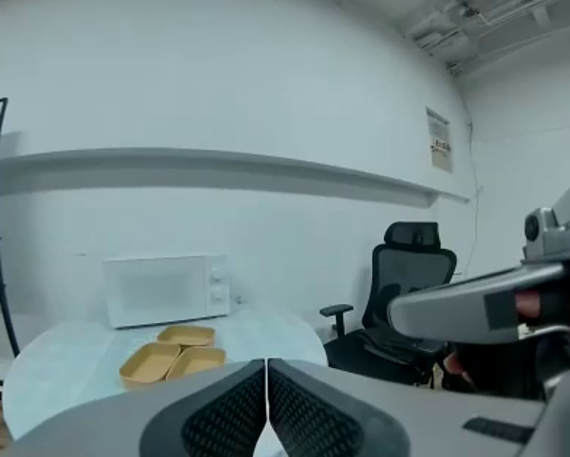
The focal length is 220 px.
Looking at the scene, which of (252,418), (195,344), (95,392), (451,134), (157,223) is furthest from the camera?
(451,134)

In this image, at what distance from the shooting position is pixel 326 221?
1411mm

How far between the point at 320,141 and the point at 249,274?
854mm

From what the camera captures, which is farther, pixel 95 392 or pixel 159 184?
pixel 159 184

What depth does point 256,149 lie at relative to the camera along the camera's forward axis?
1073mm

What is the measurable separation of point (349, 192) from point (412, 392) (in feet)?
4.969

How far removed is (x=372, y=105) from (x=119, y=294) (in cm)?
179.6

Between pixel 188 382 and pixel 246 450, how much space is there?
0.149 ft

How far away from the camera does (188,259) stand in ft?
2.390

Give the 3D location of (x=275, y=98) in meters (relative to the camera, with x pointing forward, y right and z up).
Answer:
(1.120, -0.040, 0.710)

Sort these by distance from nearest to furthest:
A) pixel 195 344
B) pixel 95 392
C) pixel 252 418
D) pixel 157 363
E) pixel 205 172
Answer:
1. pixel 252 418
2. pixel 95 392
3. pixel 157 363
4. pixel 195 344
5. pixel 205 172

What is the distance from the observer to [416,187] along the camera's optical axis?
167.9 cm

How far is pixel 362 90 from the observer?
1.385m

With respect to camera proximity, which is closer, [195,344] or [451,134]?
[195,344]

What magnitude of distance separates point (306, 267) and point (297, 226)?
26.0 cm

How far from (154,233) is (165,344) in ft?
2.216

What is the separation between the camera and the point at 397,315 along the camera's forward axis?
0.124m

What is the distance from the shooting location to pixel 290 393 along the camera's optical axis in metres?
0.079

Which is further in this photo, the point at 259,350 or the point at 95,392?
the point at 259,350

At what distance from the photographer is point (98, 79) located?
0.747 metres

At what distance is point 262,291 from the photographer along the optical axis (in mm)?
1228

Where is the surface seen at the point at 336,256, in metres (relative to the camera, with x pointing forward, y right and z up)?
(1.445, 0.345, -0.185)

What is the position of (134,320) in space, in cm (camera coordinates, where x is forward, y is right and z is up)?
(62.4, -52.9, -32.0)
